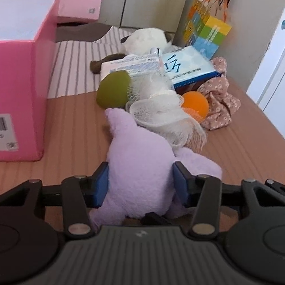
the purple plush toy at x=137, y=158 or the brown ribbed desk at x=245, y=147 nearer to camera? the purple plush toy
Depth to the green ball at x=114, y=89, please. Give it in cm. 22.9 cm
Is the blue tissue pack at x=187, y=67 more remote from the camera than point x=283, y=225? yes
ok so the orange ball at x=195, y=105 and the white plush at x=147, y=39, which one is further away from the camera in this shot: the white plush
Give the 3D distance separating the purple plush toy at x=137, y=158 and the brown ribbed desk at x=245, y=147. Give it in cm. 19.2 cm
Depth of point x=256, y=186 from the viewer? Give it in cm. 8.9 cm
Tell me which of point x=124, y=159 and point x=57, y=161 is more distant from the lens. point x=57, y=161
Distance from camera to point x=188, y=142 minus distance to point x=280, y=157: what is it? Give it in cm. -6.0 cm
